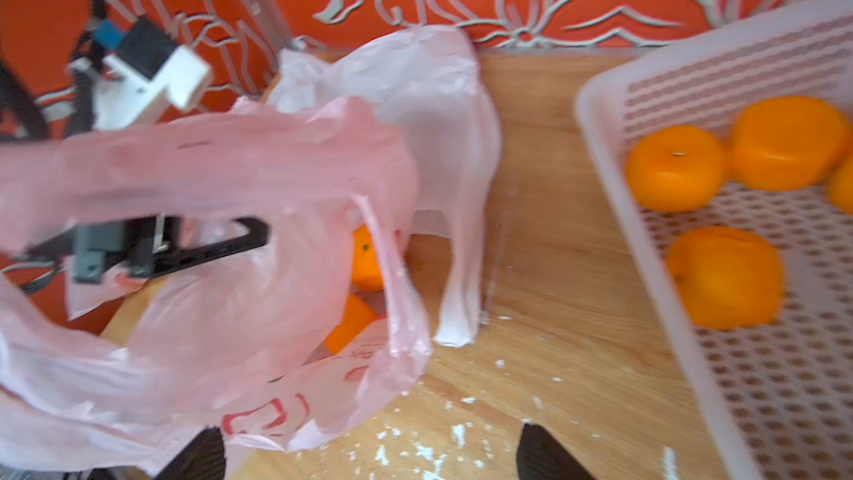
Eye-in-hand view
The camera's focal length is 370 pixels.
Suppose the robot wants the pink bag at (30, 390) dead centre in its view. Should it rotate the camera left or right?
Left.
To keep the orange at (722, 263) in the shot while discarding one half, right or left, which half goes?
Left.
